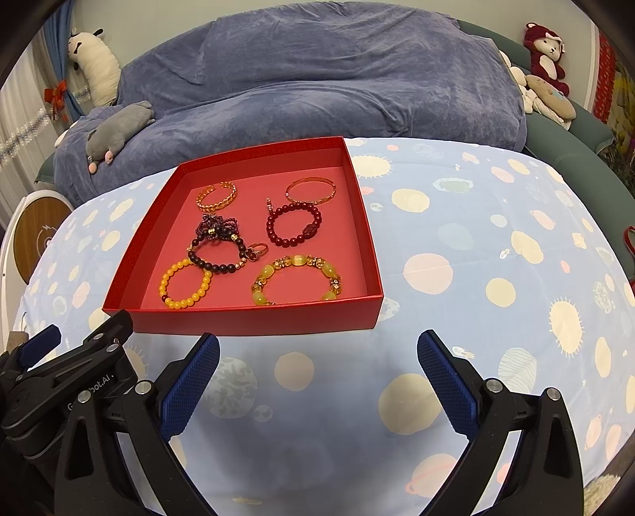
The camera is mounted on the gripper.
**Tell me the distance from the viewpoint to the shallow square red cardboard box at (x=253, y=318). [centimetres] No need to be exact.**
16

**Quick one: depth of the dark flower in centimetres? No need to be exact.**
24

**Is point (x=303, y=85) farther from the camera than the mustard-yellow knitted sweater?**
not in this picture

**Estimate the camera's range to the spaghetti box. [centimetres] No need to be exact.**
no spaghetti box visible

